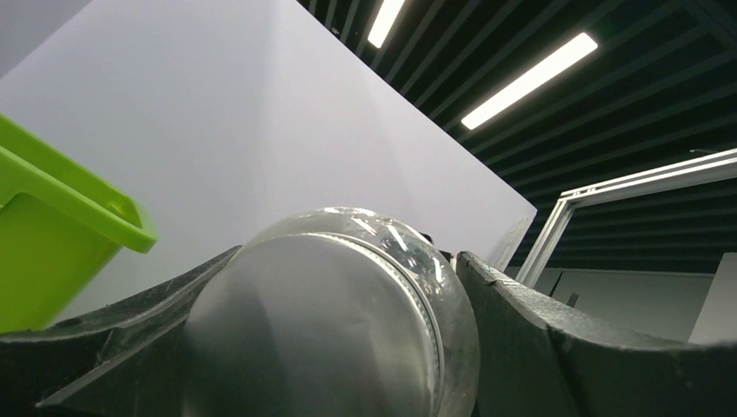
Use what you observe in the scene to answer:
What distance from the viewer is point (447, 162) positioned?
902mm

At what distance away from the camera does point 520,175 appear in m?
3.09

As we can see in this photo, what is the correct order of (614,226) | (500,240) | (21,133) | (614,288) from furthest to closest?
(614,288)
(614,226)
(500,240)
(21,133)

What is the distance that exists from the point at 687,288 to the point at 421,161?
3244mm

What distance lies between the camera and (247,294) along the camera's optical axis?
0.10 metres

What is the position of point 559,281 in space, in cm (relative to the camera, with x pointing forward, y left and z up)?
(393.7, -203.2, -71.3)

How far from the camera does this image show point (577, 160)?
102.23 inches

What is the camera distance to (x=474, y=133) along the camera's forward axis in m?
2.98

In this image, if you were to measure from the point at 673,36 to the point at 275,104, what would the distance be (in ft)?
6.27

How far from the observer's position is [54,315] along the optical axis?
34.3 centimetres

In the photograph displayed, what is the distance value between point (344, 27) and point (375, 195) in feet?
7.52

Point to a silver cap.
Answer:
(305, 339)

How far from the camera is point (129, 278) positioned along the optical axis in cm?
68.4

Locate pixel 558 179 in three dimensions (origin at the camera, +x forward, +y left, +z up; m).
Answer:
(2.903, -1.490, 0.263)

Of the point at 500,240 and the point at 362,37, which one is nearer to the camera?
the point at 500,240

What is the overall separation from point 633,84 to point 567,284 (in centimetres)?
241.2

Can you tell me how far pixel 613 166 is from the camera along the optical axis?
2512 millimetres

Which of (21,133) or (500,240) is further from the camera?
(500,240)
